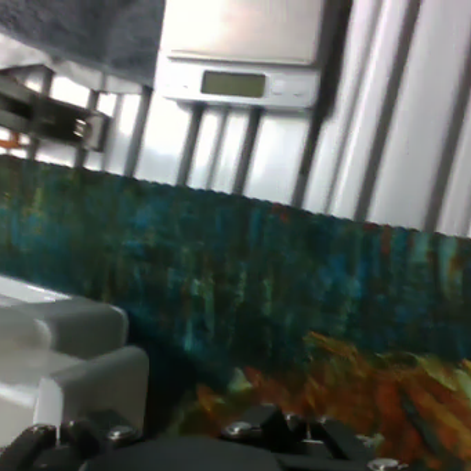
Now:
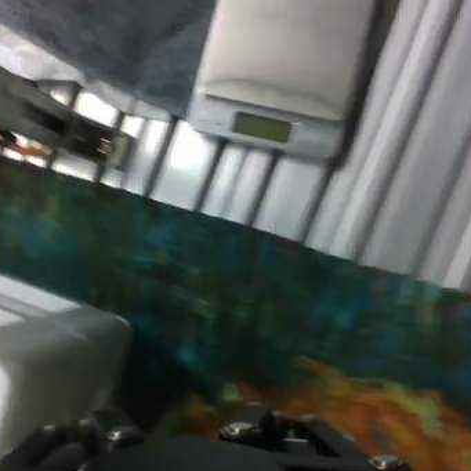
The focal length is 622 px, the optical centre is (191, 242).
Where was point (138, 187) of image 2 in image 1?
[120, 167]
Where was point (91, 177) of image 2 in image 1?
[72, 163]
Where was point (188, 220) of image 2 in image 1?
[172, 196]
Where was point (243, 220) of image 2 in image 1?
[230, 189]
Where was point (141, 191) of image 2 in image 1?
[123, 171]
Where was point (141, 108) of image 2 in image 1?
[112, 83]
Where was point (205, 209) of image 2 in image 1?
[189, 182]
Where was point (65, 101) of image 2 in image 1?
[39, 88]
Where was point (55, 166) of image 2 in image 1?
[38, 156]
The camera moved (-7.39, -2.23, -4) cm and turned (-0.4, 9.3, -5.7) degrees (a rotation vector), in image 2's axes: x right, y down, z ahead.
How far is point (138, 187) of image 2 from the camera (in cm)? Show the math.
Same point in image 1: (120, 167)
Lens distortion: small
Without the rotation = (120, 167) rotated by (0.4, -9.3, 5.7) degrees = (23, 148)
Parallax in x = 23 - 138 = -115 px
Pixels from centre = 23 - 191 = -168 px
Depth = (focal length * move right - pixels from centre * move ahead) / parallax = (622 * (-7.39) - (-168) * (-4)) / (-115) = (-4596.58 - 672) / (-115) = -5268.58 / (-115) = 45.8 cm
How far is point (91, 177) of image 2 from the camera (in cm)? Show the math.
Same point in image 1: (72, 163)
Lens distortion: small
Without the rotation = (72, 163) rotated by (0.4, -9.3, 5.7) degrees = (-28, 138)
Parallax in x = -28 - 91 = -119 px
Pixels from centre = -28 - 191 = -219 px
Depth = (focal length * move right - pixels from centre * move ahead) / parallax = (622 * (-7.39) - (-219) * (-4)) / (-119) = (-4596.58 - 876) / (-119) = -5472.58 / (-119) = 46.0 cm
